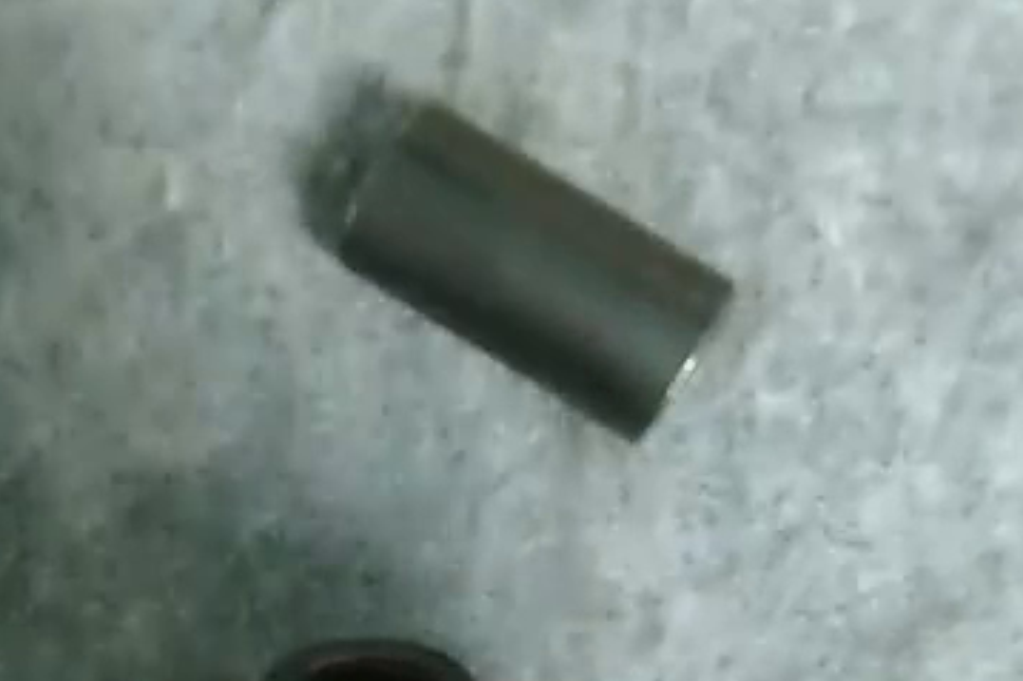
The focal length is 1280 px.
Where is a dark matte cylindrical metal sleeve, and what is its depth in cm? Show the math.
Pixel: (454, 220)
Endpoints: (366, 169), (690, 365)
Size in pixels = √((690 − 366)² + (365 − 169)²) = 379 px
Real size ≈ 3.3 cm
Depth = focal length × real size ÷ size in pixels = 1280 × 3.3 ÷ 379 = 11.1 cm
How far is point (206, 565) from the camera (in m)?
0.122
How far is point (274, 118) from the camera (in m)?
0.126
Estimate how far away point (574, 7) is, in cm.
12.8
